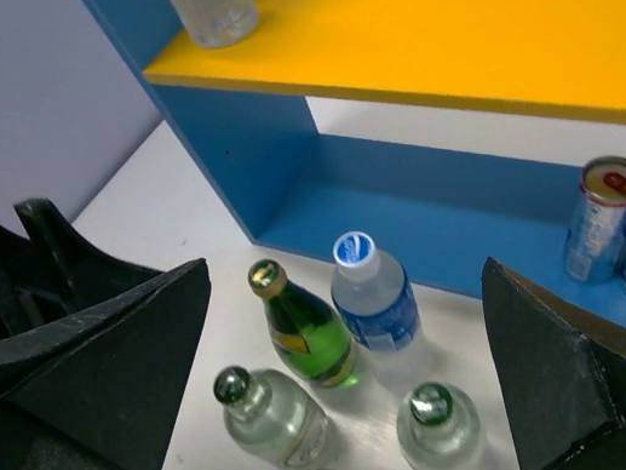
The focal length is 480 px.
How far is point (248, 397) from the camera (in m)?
0.336
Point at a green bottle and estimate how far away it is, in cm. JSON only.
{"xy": [310, 338], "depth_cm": 40.7}
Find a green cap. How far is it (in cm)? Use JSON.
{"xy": [429, 403], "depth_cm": 29.5}
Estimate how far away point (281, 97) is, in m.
0.611
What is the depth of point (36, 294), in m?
0.248
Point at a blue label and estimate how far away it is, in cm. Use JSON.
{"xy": [389, 331], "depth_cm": 37.0}
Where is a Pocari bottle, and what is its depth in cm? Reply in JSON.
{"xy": [372, 296], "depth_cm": 34.8}
